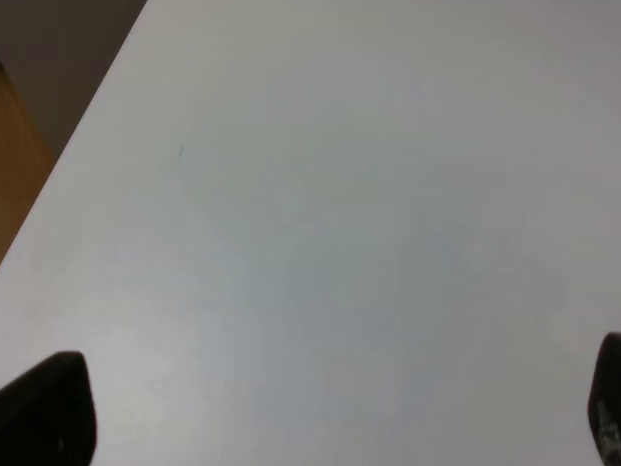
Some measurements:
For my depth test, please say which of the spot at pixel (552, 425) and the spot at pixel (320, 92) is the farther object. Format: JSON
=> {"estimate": "spot at pixel (320, 92)"}
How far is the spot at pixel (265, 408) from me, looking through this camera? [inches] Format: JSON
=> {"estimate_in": 11}
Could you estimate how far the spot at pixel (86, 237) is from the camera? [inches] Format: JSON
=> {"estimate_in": 13}
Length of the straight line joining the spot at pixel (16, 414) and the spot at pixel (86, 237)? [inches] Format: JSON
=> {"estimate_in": 10}
